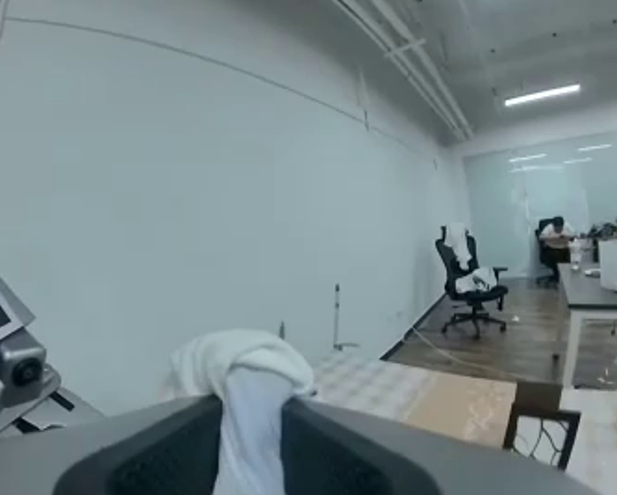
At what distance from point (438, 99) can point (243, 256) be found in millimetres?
3084

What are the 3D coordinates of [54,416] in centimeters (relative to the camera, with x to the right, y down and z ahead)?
(-13.3, 9.4, 10.0)

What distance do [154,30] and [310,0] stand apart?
1.529 meters

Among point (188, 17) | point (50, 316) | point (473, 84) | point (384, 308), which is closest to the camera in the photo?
point (50, 316)

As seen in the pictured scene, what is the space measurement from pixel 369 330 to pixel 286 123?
1596mm

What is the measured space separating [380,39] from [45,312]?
2.632m

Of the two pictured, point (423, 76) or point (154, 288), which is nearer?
point (154, 288)

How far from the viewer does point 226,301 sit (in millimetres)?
1178

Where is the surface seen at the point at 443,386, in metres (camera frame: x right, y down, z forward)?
(0.371, 0.367, 0.693)

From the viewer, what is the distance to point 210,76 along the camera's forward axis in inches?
44.72

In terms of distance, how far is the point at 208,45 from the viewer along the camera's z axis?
1123 millimetres

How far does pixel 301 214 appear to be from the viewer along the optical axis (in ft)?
5.176

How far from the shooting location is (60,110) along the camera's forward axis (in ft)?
2.126

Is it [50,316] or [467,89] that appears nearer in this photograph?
[50,316]

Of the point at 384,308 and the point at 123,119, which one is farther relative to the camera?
the point at 384,308

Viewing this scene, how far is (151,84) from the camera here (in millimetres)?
913

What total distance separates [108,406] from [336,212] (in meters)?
1.610

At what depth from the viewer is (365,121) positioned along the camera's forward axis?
2.272m

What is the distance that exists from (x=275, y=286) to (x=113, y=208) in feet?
2.753

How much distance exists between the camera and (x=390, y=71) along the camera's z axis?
2876 millimetres

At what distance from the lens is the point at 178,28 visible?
3.267ft

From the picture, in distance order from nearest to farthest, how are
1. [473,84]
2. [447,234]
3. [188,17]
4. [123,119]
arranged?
1. [123,119]
2. [188,17]
3. [447,234]
4. [473,84]

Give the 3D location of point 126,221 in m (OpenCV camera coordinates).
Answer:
(-0.630, -0.093, 0.851)
